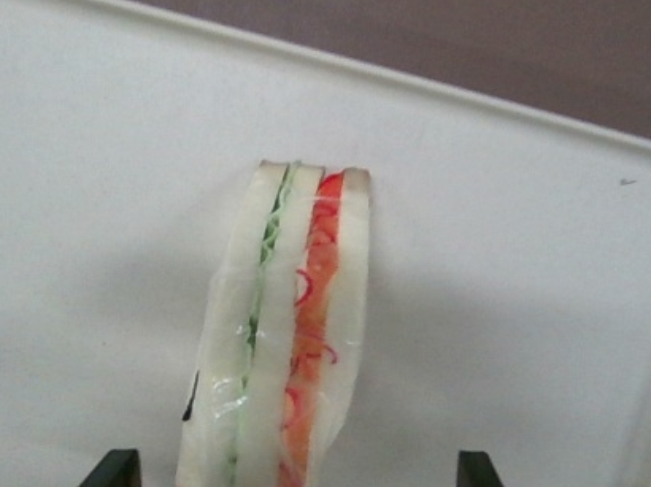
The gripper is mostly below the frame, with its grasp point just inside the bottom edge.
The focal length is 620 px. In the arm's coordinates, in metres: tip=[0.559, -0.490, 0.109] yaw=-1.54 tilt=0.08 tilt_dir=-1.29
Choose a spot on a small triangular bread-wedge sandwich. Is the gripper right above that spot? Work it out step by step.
Small triangular bread-wedge sandwich: at (273, 389)
Where the gripper would land: (302, 439)
Gap right in the image: about -0.009 m
Gap up in the image: about 0.011 m
Image right, in the arm's axes = (cos(yaw), sin(yaw)) = (cos(-1.54), sin(-1.54)) = (0.031, -1.000)
Image up, in the arm's axes = (-sin(yaw), cos(yaw)) = (1.000, 0.031)
Move = gap right * image right + gap up * image up = -0.009 * (0.031, -1.000) + 0.011 * (1.000, 0.031) = (0.011, 0.009) m
Goal = tip + move = (0.559, -0.490) + (0.011, 0.009) = (0.570, -0.481) m
Distance to move = sqrt(0.011^2 + 0.009^2) = 0.014 m
Lined up (within 0.02 m)? 0.014 < 0.02, so yes
